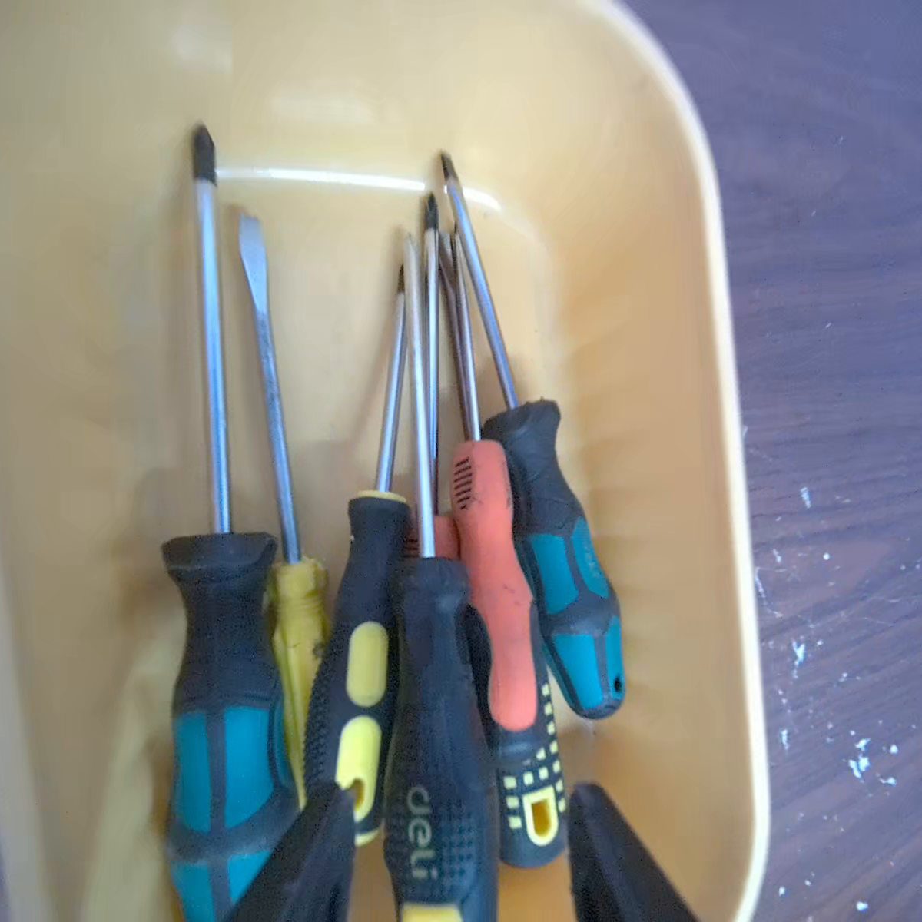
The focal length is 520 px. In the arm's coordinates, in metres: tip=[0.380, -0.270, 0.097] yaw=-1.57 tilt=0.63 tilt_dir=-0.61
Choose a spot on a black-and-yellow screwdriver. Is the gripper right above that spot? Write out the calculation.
Black-and-yellow screwdriver: at (353, 699)
Spot straight below the gripper: (416, 742)
Offset right in the picture: about -0.011 m
Offset up in the picture: about 0.006 m
Picture right, in the arm's axes = (cos(yaw), sin(yaw)) = (cos(-1.57), sin(-1.57)) = (0.001, -1.000)
Picture up, in the arm's axes = (-sin(yaw), cos(yaw)) = (1.000, 0.001)
Move = offset right * picture right + offset up * picture up = -0.011 * (0.001, -1.000) + 0.006 * (1.000, 0.001) = (0.006, 0.011) m
New position = tip + move = (0.380, -0.270) + (0.006, 0.011) = (0.386, -0.259) m
Length of the move = sqrt(0.006^2 + 0.011^2) = 0.013 m
Lined up (within 0.02 m)? 0.013 < 0.02, so yes
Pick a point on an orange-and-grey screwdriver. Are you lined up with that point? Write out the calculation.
Orange-and-grey screwdriver: at (517, 693)
Spot straight below the gripper: (416, 742)
Offset right in the picture: about 0.028 m
Offset up in the picture: about 0.005 m
Picture right, in the arm's axes = (cos(yaw), sin(yaw)) = (cos(-1.57), sin(-1.57)) = (0.001, -1.000)
Picture up, in the arm's axes = (-sin(yaw), cos(yaw)) = (1.000, 0.001)
Move = offset right * picture right + offset up * picture up = 0.028 * (0.001, -1.000) + 0.005 * (1.000, 0.001) = (0.005, -0.028) m
New position = tip + move = (0.380, -0.270) + (0.005, -0.028) = (0.385, -0.298) m
Length of the move = sqrt(0.005^2 + (-0.028)^2) = 0.028 m
Lined up (within 0.02 m)? 0.028 >= 0.02, so no
